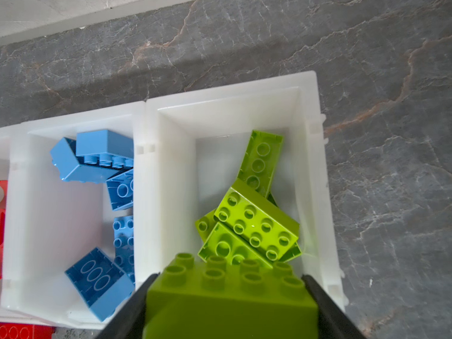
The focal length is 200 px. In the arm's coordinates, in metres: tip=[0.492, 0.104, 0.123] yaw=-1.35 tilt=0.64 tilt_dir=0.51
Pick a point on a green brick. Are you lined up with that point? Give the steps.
Green brick: at (226, 301)
Spot straight below the gripper: (246, 249)
Gap right in the picture: about 0.005 m (measured in the arm's xy plane; from this camera angle, the point appears left of the landing spot)
Gap up in the picture: about 0.005 m (measured in the arm's xy plane; from this camera angle, the point appears below the landing spot)
Picture right, in the arm's axes = (cos(yaw), sin(yaw)) = (cos(-1.35), sin(-1.35)) = (0.219, -0.976)
Picture up, in the arm's axes = (-sin(yaw), cos(yaw)) = (0.976, 0.219)
Move = gap right * picture right + gap up * picture up = 0.005 * (0.219, -0.976) + 0.005 * (0.976, 0.219) = (0.006, -0.004) m
Goal = tip + move = (0.492, 0.104) + (0.006, -0.004) = (0.498, 0.100) m
Distance to move = sqrt(0.006^2 + (-0.004)^2) = 0.007 m
Lined up (within 0.02 m)? 0.007 < 0.02, so yes
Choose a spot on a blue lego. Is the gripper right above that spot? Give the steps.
Blue lego: at (69, 163)
Spot straight below the gripper: (246, 249)
Gap right in the picture: about -0.149 m
Gap up in the picture: about 0.066 m
Picture right, in the arm's axes = (cos(yaw), sin(yaw)) = (cos(-1.35), sin(-1.35)) = (0.219, -0.976)
Picture up, in the arm's axes = (-sin(yaw), cos(yaw)) = (0.976, 0.219)
Move = gap right * picture right + gap up * picture up = -0.149 * (0.219, -0.976) + 0.066 * (0.976, 0.219) = (0.032, 0.160) m
Goal = tip + move = (0.492, 0.104) + (0.032, 0.160) = (0.524, 0.264) m
Distance to move = sqrt(0.032^2 + 0.160^2) = 0.163 m
Lined up (within 0.02 m)? 0.163 >= 0.02, so no
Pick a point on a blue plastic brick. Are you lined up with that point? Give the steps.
Blue plastic brick: at (103, 284)
Spot straight below the gripper: (246, 249)
Gap right in the picture: about -0.122 m
Gap up in the picture: about -0.029 m
Picture right, in the arm's axes = (cos(yaw), sin(yaw)) = (cos(-1.35), sin(-1.35)) = (0.219, -0.976)
Picture up, in the arm's axes = (-sin(yaw), cos(yaw)) = (0.976, 0.219)
Move = gap right * picture right + gap up * picture up = -0.122 * (0.219, -0.976) + (-0.029) * (0.976, 0.219) = (-0.055, 0.113) m
Goal = tip + move = (0.492, 0.104) + (-0.055, 0.113) = (0.437, 0.217) m
Distance to move = sqrt((-0.055)^2 + 0.113^2) = 0.126 m
Lined up (within 0.02 m)? 0.126 >= 0.02, so no
